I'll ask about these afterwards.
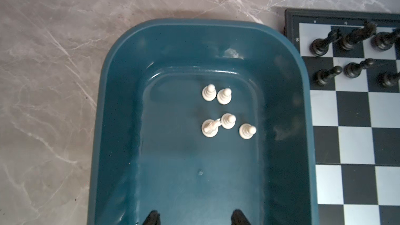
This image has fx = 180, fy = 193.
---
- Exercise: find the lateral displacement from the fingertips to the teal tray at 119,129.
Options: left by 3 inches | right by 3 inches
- left by 3 inches
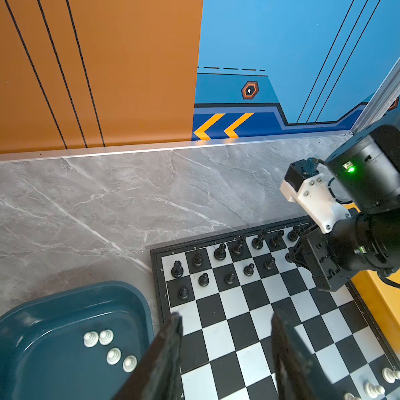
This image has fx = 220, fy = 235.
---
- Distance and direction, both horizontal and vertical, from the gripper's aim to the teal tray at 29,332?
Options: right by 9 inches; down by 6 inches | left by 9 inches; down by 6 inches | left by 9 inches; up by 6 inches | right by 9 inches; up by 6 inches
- left by 9 inches; down by 6 inches
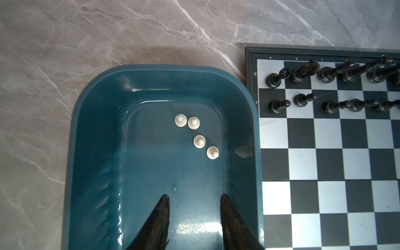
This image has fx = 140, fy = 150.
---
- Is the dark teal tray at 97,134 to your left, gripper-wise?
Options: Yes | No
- Yes
